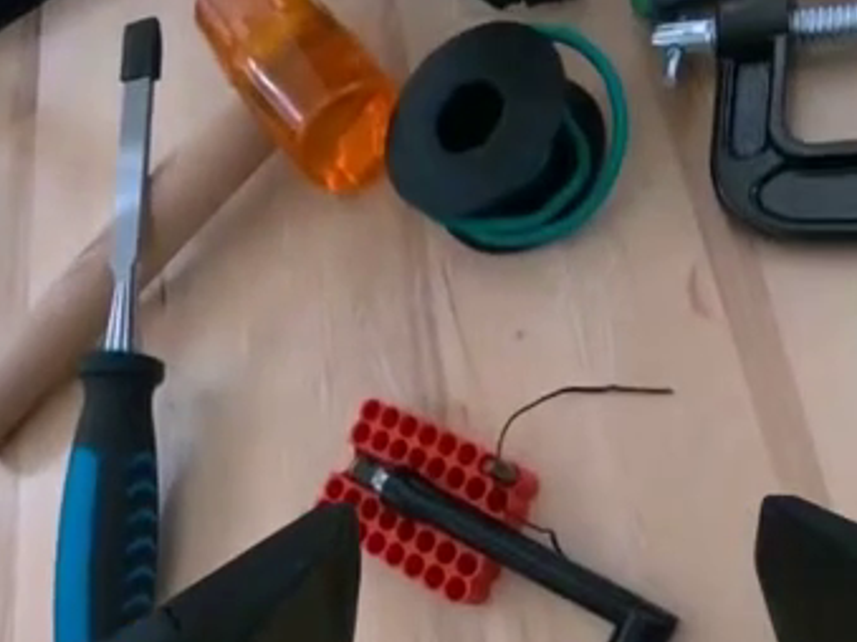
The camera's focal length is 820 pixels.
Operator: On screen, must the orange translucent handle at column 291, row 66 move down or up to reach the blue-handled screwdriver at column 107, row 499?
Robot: down
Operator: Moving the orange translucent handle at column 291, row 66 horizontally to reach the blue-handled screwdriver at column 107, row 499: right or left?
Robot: left
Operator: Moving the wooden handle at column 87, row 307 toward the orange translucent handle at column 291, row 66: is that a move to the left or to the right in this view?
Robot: right
